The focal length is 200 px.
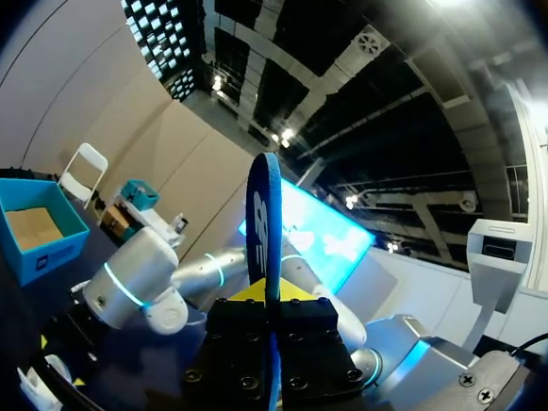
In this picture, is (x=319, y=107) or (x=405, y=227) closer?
(x=319, y=107)

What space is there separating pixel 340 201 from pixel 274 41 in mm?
6798

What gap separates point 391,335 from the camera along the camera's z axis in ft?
1.225

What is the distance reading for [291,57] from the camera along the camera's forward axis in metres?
4.456

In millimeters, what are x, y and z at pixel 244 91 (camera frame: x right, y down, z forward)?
(-1125, -4351, 6714)

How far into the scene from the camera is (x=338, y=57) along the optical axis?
12.358 feet

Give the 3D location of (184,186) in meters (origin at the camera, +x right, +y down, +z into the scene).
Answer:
(-0.999, -0.213, 2.063)

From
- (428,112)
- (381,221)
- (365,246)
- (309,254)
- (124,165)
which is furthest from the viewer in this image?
(381,221)

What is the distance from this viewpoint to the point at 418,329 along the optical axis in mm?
335

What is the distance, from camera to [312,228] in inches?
62.90

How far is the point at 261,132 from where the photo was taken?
25.972 feet

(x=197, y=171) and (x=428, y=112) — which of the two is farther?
(x=428, y=112)

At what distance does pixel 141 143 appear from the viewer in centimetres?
206.4

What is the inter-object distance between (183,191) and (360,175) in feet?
20.666

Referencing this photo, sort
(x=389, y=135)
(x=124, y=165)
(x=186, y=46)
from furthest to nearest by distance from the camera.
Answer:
(x=186, y=46), (x=389, y=135), (x=124, y=165)

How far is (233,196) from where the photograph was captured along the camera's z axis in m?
2.106

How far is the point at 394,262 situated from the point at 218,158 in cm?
282.8

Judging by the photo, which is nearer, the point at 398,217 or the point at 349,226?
the point at 349,226

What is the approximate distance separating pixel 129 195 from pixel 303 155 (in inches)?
277.78

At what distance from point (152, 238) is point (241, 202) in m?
1.828

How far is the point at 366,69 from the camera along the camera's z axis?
3671mm

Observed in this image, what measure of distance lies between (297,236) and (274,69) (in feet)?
18.763

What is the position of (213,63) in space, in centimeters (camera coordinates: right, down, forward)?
(-239.8, -560.4, 617.2)
